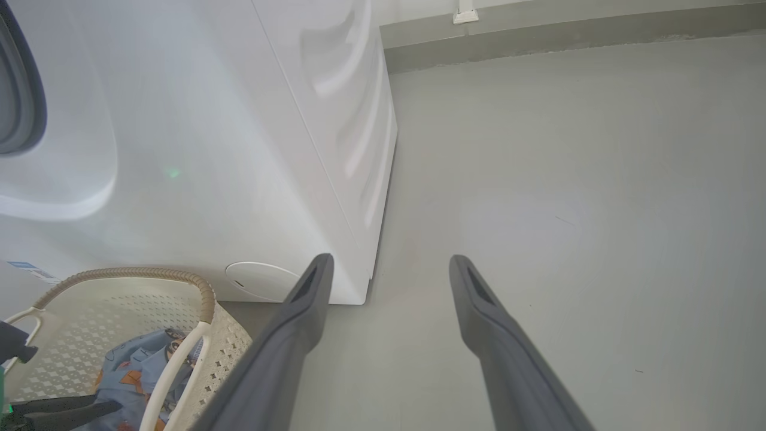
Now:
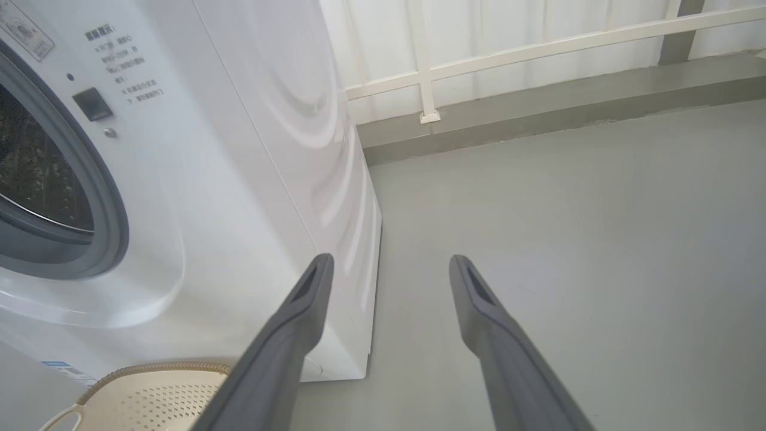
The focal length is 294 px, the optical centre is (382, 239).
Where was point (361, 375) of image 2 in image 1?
[361, 301]
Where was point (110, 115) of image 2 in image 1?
out of view
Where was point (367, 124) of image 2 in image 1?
[390, 24]
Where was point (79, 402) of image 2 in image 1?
[36, 306]
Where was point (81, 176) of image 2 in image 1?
out of view
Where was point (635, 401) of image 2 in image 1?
[689, 360]
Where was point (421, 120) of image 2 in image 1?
[455, 19]
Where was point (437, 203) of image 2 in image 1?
[465, 118]
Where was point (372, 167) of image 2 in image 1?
[392, 75]
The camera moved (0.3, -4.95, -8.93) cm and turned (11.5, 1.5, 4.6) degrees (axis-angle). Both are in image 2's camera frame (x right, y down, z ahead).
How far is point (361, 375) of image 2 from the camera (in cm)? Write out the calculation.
Same point in image 1: (361, 301)
Lens distortion: small
Corrected for the turn = (361, 301) rotated by (-11.5, -1.5, -4.6) degrees = (359, 368)
Parallax in y = 368 - 375 = -7 px, too small to triangulate
Depth ≈ 44.7 cm
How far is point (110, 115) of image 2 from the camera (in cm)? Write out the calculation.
Same point in image 1: out of view, so can't triangulate
Depth ≈ 21.7 cm
